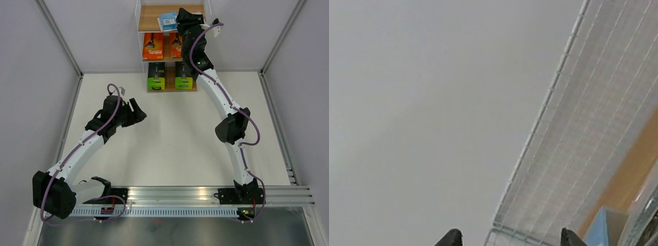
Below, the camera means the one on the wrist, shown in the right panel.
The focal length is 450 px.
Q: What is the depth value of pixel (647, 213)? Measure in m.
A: Roughly 0.153 metres from the viewpoint.
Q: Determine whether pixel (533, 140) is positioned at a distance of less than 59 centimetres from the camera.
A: Yes.
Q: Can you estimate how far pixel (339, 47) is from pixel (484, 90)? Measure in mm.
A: Best guess: 112 millimetres.
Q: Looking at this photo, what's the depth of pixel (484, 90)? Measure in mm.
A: Somewhere near 325 millimetres.
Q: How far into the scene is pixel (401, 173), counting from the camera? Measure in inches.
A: 15.2 inches from the camera.
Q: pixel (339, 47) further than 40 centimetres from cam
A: No.
